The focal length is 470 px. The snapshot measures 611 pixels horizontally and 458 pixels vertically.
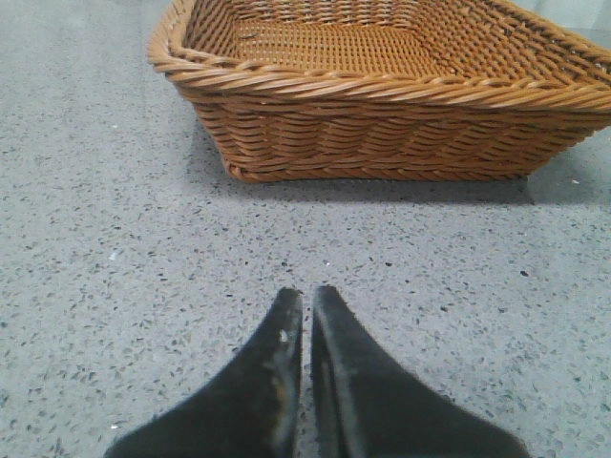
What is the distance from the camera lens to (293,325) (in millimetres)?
91

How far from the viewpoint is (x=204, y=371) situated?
0.15m

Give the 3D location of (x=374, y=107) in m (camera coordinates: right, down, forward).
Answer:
(0.028, -0.042, 0.195)

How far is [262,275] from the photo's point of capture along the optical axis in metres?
0.19

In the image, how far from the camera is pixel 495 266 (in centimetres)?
20.5

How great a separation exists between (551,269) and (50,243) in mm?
211

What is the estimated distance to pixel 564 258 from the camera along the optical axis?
21.5 centimetres

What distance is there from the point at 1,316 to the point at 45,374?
3.2 centimetres

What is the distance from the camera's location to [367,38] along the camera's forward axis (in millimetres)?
435

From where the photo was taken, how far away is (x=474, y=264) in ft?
0.67

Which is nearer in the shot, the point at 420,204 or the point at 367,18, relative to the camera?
the point at 420,204

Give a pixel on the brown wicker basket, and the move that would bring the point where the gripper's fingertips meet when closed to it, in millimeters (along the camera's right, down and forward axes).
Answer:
(382, 114), offset (33, -73, 83)

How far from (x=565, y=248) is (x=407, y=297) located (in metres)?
0.09

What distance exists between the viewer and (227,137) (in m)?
0.22

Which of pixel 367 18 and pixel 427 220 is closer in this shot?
pixel 427 220

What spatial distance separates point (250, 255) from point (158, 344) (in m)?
0.05

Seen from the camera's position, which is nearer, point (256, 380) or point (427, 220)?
point (256, 380)

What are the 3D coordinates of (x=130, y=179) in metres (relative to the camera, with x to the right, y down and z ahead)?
(-0.087, -0.015, 0.234)
